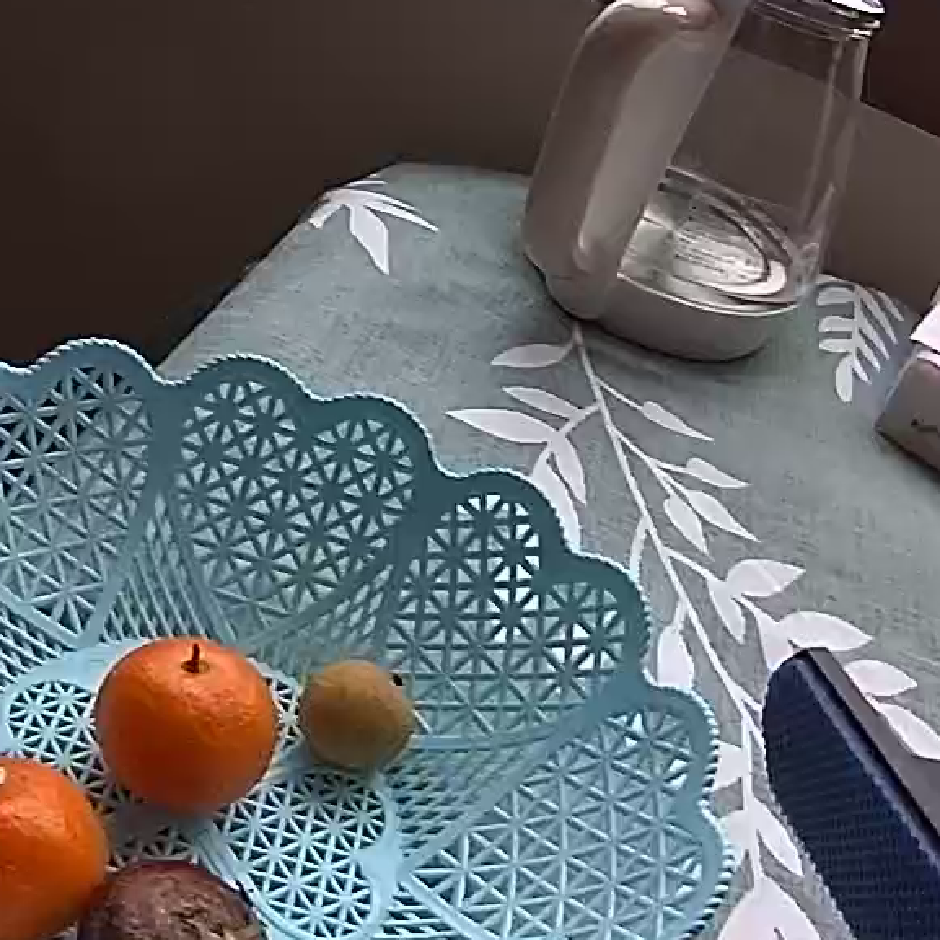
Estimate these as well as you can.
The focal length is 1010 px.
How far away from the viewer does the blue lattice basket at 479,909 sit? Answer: Looks like 20.1 cm.
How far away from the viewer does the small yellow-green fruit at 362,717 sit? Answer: Looks like 22.8 cm.
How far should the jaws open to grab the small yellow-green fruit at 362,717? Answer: 2.6 cm
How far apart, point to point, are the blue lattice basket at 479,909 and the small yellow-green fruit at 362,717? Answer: Best guess: 5.4 cm.
